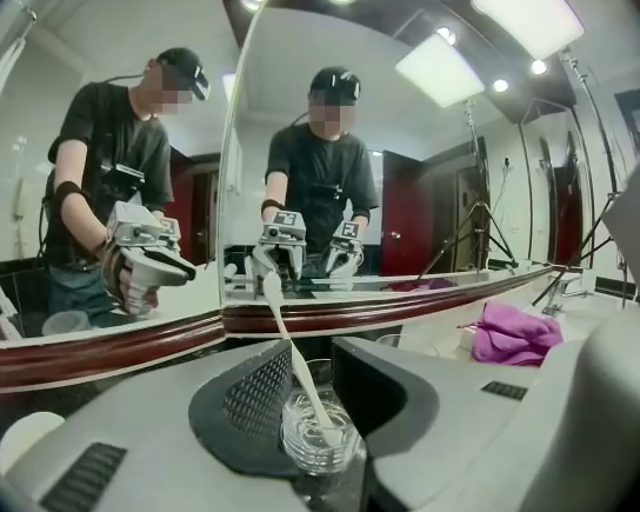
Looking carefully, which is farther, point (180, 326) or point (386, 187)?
point (386, 187)

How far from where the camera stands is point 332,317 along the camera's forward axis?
20.4 cm

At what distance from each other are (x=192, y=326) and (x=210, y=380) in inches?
5.01

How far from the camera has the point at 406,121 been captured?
135.4 cm

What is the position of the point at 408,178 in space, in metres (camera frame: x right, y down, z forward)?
(0.972, -0.834, 1.720)

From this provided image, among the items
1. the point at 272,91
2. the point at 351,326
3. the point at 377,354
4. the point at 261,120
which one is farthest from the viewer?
the point at 261,120

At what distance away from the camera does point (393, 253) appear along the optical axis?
69.69 inches

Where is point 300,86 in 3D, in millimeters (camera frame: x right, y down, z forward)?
(-135, -1324, 1043)

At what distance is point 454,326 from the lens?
0.846 ft

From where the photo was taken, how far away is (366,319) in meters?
0.21

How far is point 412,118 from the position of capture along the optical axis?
1.29 meters

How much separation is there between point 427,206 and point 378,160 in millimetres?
774

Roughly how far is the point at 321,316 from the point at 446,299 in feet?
0.70

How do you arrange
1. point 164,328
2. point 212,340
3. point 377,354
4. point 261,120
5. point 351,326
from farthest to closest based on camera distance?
point 261,120 → point 351,326 → point 212,340 → point 164,328 → point 377,354

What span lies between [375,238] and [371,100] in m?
1.27

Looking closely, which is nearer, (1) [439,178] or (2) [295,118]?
(2) [295,118]

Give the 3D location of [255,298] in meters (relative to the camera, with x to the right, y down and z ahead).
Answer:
(-0.071, 0.048, 0.188)

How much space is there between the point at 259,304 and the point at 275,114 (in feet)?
6.14

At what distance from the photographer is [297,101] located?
4.001 feet

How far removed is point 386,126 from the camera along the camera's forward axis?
1.46 metres

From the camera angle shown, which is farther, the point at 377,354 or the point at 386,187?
the point at 386,187

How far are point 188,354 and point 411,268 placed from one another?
206.8 centimetres

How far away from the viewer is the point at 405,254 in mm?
1814
